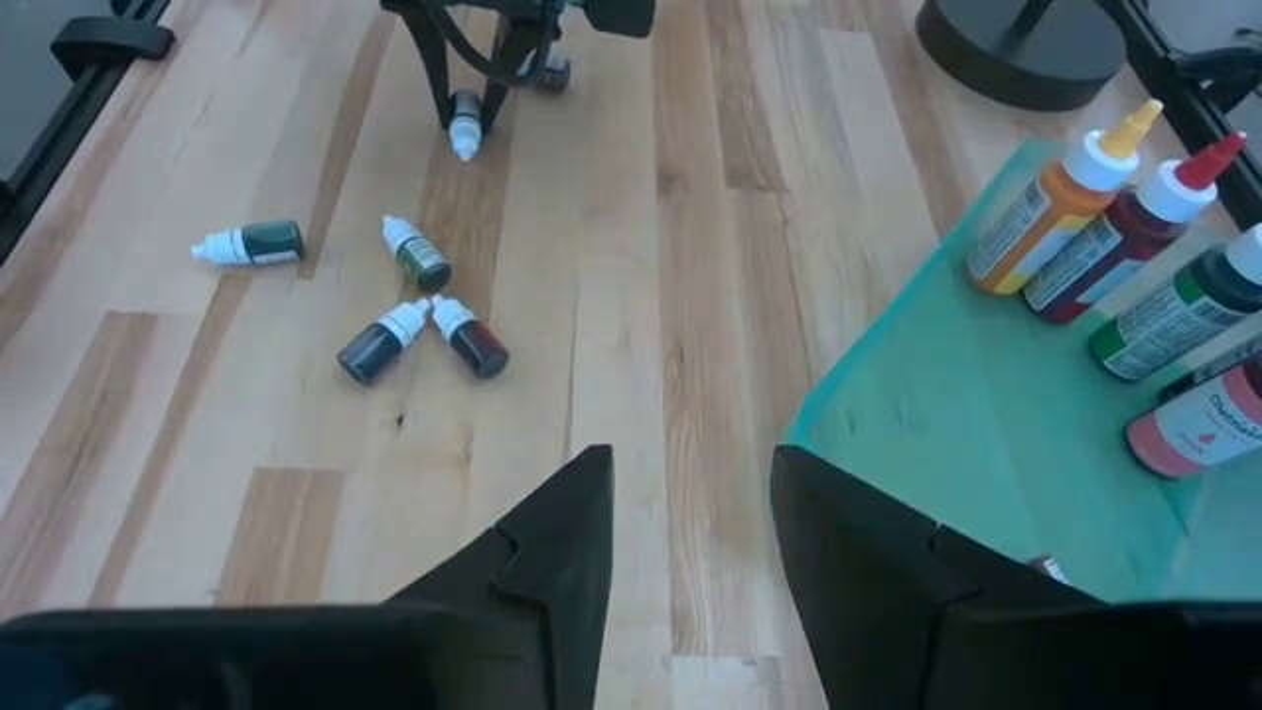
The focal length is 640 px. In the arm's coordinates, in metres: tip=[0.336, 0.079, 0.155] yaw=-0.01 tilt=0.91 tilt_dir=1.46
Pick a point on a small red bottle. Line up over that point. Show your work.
Small red bottle: at (1154, 208)
Spot straight below the gripper: (601, 627)
Error right in the picture ≈ 0.246 m
Error up in the picture ≈ 0.174 m
Picture right, in the arm's axes = (cos(yaw), sin(yaw)) = (cos(-0.01), sin(-0.01)) = (1.000, -0.010)
Picture up, in the arm's axes = (-sin(yaw), cos(yaw)) = (0.010, 1.000)
Move = error right · picture right + error up · picture up = 0.246 · (1.000, -0.010) + 0.174 · (0.010, 1.000) = (0.248, 0.172) m
Target = tip + move = (0.336, 0.079) + (0.248, 0.172) = (0.584, 0.251) m
Distance to move = √(0.248² + 0.172²) = 0.302 m
Lined up already (within 0.02 m)? 0.302 ≥ 0.02, so no
